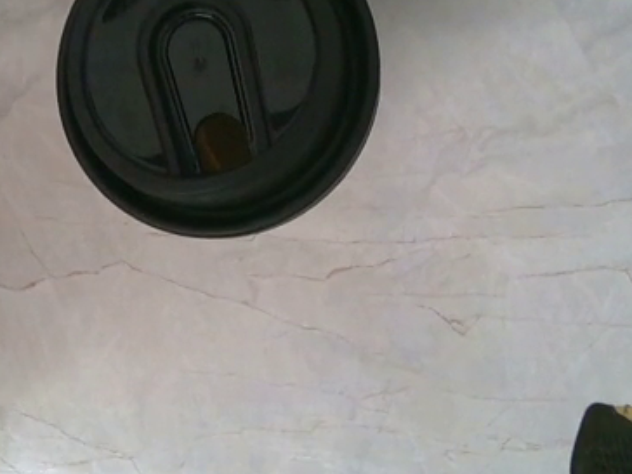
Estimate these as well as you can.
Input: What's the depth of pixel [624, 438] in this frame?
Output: 9.0cm.
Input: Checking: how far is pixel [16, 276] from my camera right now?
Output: 30.2cm.
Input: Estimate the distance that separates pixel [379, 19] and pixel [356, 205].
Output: 7.7cm.
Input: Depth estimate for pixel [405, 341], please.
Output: 28.5cm.
